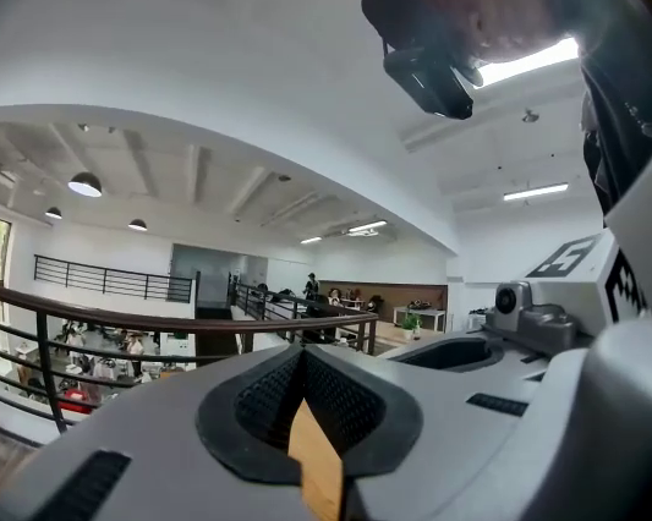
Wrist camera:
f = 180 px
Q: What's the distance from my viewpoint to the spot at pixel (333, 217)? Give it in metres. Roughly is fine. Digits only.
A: 5.4
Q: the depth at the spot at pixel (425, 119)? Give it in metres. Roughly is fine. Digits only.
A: 2.0
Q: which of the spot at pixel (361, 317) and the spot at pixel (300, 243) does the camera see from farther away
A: spot at pixel (300, 243)
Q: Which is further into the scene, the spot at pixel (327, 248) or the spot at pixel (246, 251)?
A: spot at pixel (327, 248)
